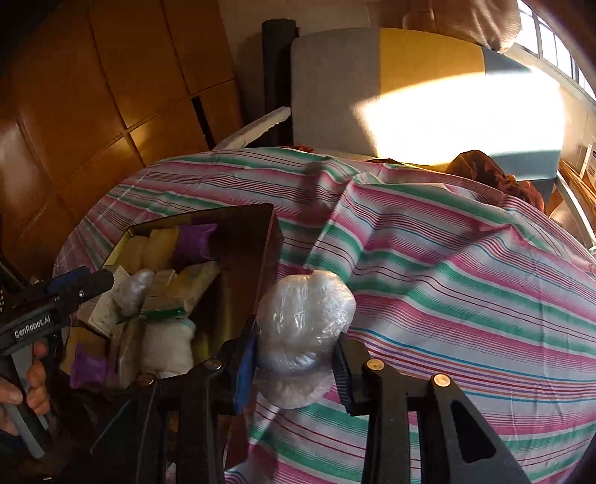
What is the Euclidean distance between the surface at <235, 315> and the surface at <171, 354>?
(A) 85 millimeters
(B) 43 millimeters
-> A
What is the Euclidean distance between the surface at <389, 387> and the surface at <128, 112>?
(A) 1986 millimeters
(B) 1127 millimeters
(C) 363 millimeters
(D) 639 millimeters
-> B
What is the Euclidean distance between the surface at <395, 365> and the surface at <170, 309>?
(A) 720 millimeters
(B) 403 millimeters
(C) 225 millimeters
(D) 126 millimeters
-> C
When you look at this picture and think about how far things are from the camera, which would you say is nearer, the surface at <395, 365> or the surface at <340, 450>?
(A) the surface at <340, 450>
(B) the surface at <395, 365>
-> A
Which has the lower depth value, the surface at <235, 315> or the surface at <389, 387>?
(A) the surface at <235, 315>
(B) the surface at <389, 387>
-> B
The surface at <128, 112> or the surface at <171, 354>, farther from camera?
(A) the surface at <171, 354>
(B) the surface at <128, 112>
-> B
